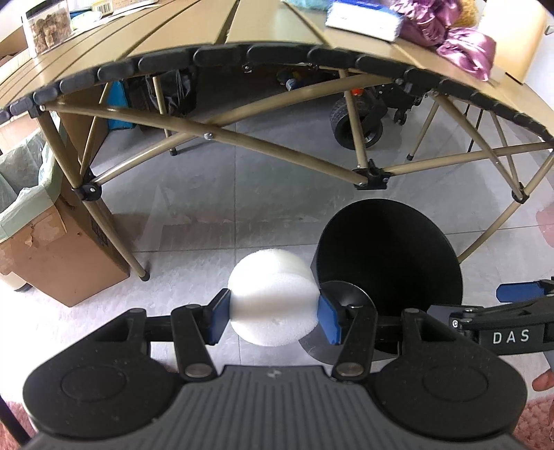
### Give the depth of the spot at pixel (418, 205) relative to the camera.
About 0.715 metres.

### How far away from the viewer does the spot at pixel (183, 32) sit?
Roughly 0.126 metres.

### The spot at pixel (213, 18) and the spot at pixel (97, 64): which of them is farther from the lens?
The spot at pixel (213, 18) is more distant.

### Need depth of the spot at pixel (371, 29) from the camera.
The spot at pixel (371, 29) sits about 0.138 metres away.

### What is the Euclidean distance between the spot at pixel (66, 189) and the spot at pixel (213, 18)?
It comes to 0.345 metres.

### Does the camera see the spot at pixel (66, 189) at a greater distance than the spot at pixel (475, 133)?
Yes

